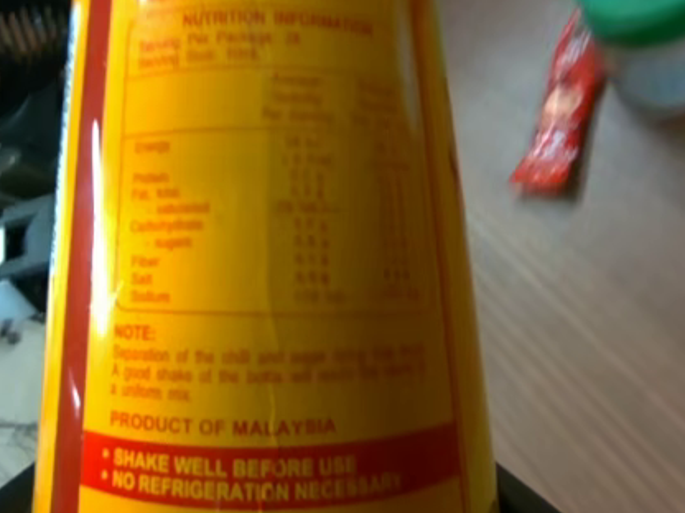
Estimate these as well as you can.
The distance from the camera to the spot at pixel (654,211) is 29.8 centimeters.
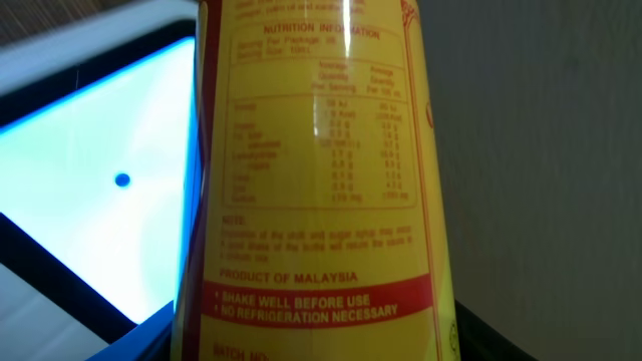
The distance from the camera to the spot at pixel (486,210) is 18.8 centimeters.
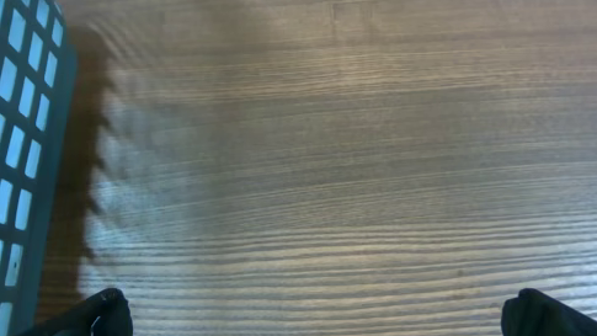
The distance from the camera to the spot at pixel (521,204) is 32.4 centimeters.
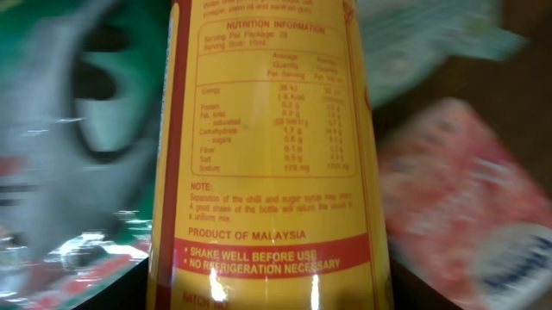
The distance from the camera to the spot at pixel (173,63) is 7.0 centimeters.
